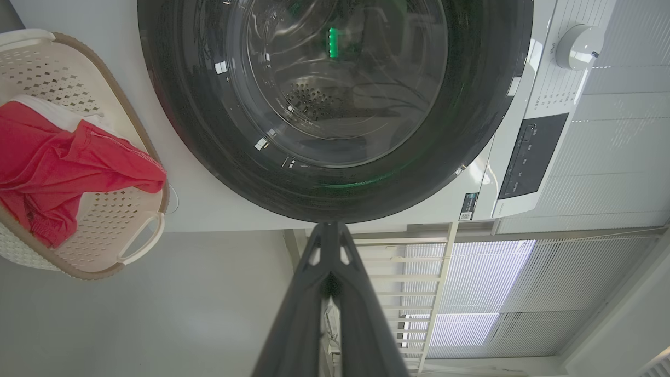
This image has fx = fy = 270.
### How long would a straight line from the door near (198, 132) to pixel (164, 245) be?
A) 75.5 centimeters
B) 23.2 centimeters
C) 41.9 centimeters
C

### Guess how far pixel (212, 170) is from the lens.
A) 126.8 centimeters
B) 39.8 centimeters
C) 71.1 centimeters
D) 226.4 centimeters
B

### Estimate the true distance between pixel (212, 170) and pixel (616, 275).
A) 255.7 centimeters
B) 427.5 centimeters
A

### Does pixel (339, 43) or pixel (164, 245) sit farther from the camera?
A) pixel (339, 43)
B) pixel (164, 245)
B

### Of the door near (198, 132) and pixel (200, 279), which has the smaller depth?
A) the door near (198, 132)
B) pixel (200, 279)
A

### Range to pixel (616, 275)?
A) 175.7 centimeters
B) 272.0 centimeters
A

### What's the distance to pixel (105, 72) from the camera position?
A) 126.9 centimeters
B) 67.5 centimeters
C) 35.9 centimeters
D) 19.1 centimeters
C

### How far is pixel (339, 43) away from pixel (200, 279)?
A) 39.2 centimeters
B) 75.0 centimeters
B

